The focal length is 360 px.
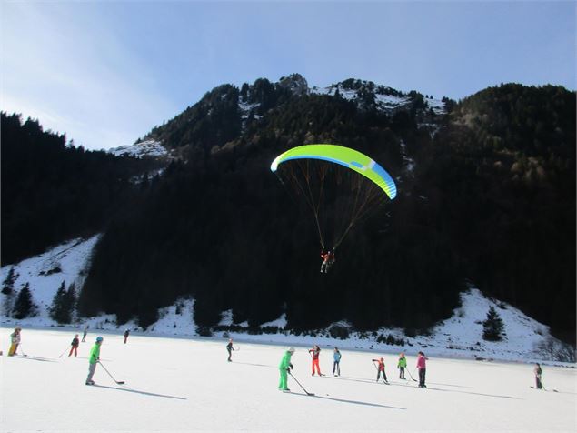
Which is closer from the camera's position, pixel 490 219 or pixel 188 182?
pixel 490 219

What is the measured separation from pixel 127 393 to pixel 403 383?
956cm

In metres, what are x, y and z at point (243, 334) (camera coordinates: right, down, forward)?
(-5.26, 13.63, 41.78)

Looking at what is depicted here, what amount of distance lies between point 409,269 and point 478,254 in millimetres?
12198

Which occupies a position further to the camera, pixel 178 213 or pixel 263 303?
pixel 178 213

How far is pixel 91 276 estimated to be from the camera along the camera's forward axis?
2251 inches

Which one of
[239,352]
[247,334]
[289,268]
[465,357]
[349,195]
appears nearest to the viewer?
[239,352]

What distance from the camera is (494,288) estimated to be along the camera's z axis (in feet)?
159

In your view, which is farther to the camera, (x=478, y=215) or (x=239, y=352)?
(x=478, y=215)

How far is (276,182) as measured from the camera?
232 feet

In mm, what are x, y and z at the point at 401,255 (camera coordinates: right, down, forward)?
(16311, 5591, 52219)

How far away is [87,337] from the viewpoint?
30016mm

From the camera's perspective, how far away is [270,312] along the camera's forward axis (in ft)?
158

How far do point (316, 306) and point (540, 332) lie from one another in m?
24.8

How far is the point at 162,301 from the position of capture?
52219 millimetres

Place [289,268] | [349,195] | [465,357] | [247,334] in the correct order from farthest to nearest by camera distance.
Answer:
[349,195] > [289,268] > [247,334] > [465,357]

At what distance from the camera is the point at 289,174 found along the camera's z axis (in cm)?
6644

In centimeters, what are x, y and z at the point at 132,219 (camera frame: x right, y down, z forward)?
(-2990, 61, 6900)

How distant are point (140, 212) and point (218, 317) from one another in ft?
110

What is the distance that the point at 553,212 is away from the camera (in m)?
55.7

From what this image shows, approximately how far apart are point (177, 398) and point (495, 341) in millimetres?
38095

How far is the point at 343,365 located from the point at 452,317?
99.8ft

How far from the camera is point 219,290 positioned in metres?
51.4
